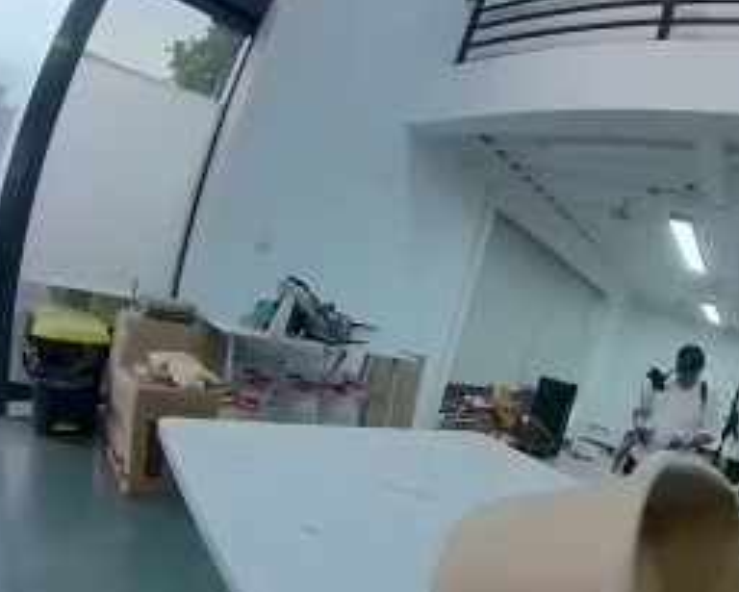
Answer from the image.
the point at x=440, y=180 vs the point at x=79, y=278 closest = point at x=79, y=278
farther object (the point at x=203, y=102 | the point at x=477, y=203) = point at x=477, y=203
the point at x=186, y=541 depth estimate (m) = 1.43
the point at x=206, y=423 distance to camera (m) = 0.60
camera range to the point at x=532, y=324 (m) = 4.88
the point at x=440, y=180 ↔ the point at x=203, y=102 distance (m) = 1.78
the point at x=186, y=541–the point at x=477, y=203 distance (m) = 3.37
